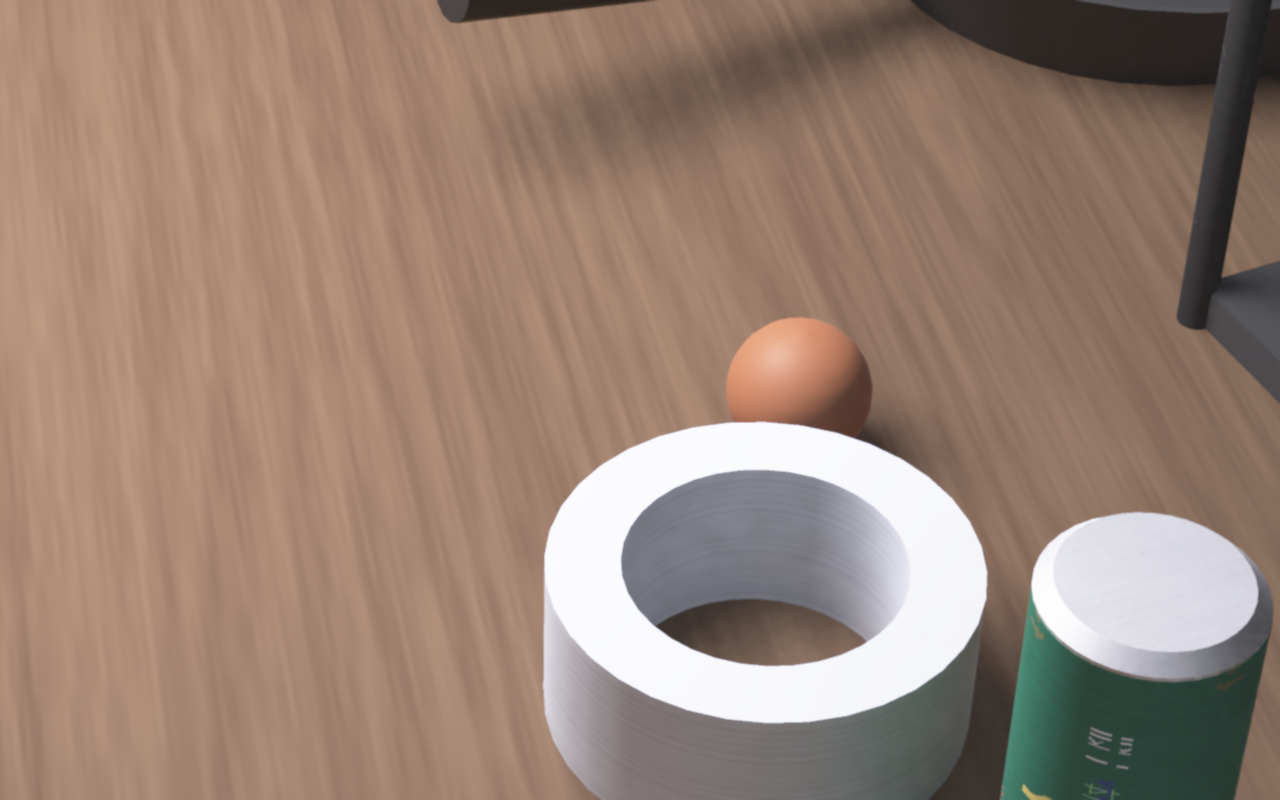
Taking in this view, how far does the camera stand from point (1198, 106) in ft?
3.492

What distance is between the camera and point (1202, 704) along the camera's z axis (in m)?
0.669

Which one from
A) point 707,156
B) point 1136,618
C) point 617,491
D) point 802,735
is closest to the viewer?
point 1136,618

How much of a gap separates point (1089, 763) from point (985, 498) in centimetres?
22.6

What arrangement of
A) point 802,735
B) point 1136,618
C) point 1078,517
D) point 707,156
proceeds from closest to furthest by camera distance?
point 1136,618 → point 802,735 → point 1078,517 → point 707,156

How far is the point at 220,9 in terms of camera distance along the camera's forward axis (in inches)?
43.14

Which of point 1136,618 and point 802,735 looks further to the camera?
point 802,735

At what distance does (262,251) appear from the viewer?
0.987 m

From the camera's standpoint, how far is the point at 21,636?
84.9cm

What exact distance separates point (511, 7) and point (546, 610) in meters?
0.260

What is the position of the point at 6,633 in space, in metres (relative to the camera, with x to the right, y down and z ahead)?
(-0.174, 0.064, 0.849)

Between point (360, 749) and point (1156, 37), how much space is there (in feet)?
1.304

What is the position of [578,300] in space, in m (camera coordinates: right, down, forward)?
(-0.019, -0.031, 0.971)

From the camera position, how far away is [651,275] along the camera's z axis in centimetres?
98.2

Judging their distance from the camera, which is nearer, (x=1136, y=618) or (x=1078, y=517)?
(x=1136, y=618)

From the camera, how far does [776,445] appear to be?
84.5 centimetres

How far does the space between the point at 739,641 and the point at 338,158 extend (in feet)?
0.853

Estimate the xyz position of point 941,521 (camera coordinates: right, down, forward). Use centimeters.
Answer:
(8.0, 3.2, 82.3)

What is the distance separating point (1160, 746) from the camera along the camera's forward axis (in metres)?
0.675

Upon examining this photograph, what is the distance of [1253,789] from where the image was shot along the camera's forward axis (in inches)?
32.13

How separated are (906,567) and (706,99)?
0.289m

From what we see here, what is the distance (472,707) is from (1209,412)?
0.254 metres

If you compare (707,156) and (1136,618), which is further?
(707,156)
